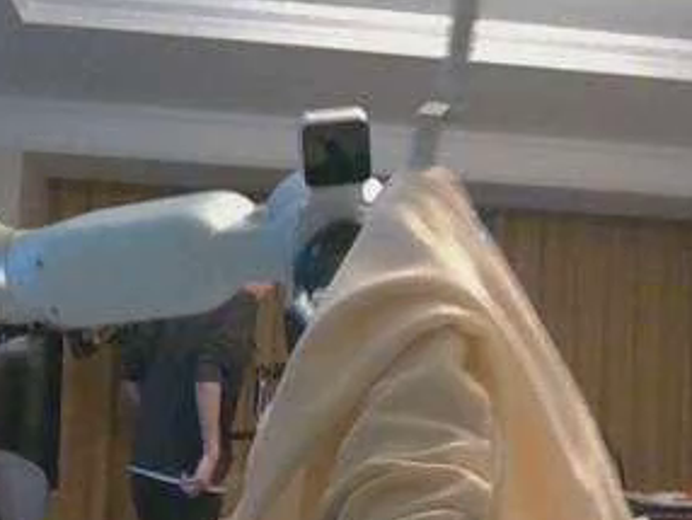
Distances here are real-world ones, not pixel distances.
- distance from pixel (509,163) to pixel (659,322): 4.7 ft
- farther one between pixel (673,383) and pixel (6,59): pixel (673,383)
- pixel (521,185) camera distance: 15.7 ft
